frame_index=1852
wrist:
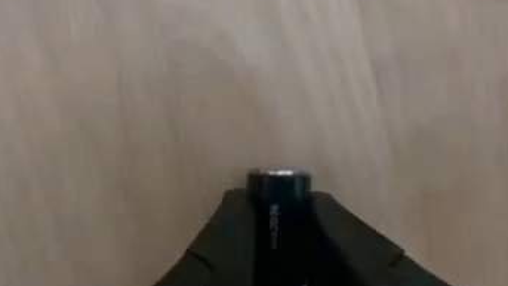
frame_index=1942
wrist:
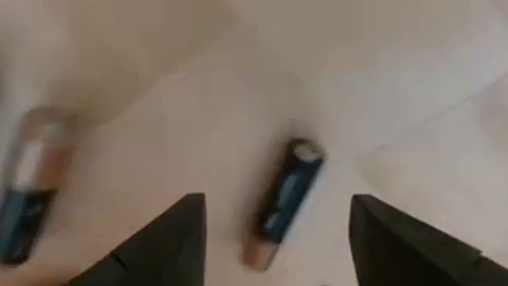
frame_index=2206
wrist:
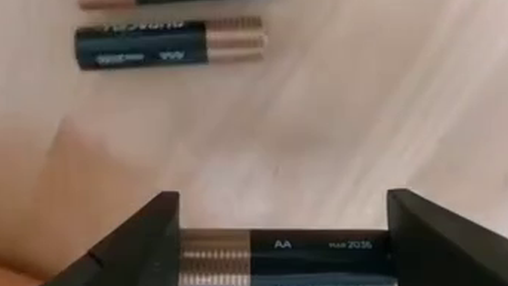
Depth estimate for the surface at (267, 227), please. 138 mm.
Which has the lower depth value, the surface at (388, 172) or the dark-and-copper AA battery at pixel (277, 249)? The dark-and-copper AA battery at pixel (277, 249).
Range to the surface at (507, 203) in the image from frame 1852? 111 mm.
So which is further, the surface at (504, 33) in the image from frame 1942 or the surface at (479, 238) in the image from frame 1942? The surface at (479, 238) in the image from frame 1942.
